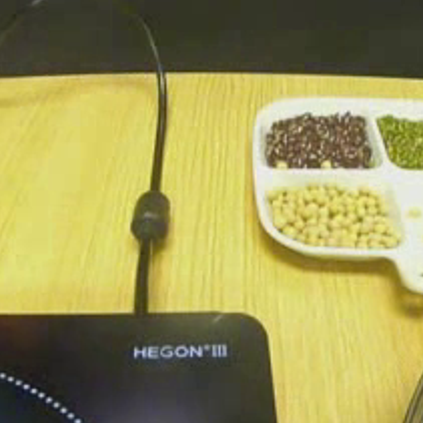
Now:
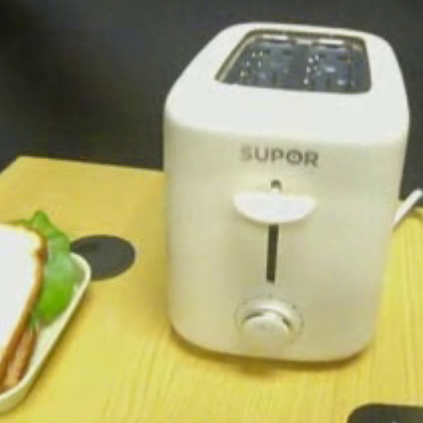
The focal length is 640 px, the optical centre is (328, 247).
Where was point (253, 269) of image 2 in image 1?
out of view
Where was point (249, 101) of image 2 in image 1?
out of view
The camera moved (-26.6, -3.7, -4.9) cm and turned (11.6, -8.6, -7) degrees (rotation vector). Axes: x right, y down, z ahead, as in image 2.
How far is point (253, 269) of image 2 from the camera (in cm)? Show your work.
Same point in image 1: out of view, so can't triangulate
Depth by eye ≈ 30.1 cm
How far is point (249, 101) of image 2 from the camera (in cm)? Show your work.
Same point in image 1: out of view, so can't triangulate
Depth by eye ≈ 27.8 cm
